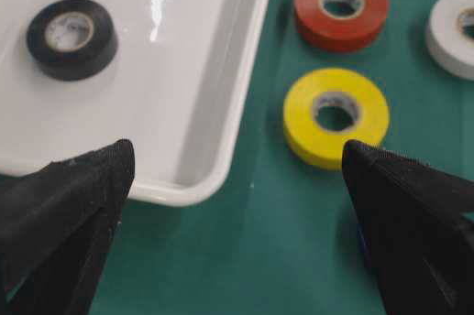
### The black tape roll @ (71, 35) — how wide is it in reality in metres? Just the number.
0.063

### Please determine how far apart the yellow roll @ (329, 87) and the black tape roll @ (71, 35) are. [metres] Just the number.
0.206

